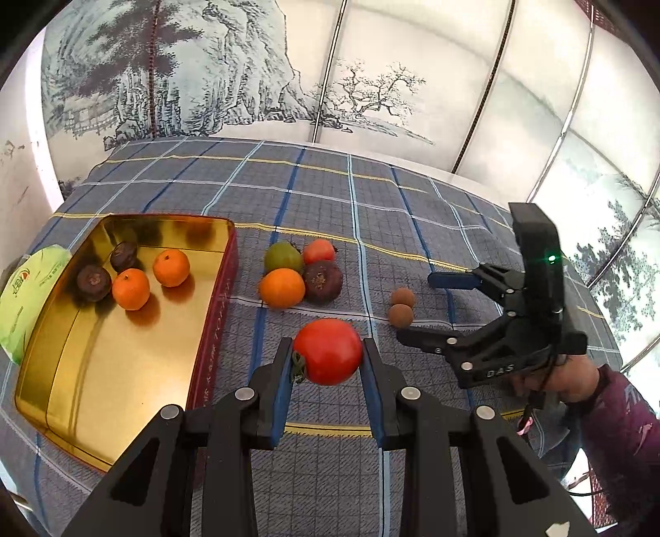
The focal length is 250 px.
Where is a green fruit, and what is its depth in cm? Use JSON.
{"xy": [280, 256], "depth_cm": 24.0}
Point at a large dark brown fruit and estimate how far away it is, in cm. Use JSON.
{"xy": [324, 278], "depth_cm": 23.8}
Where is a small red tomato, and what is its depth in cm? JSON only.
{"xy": [328, 345], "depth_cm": 10.6}
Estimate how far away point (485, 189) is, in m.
0.66
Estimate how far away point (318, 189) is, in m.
0.40
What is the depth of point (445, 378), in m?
0.21
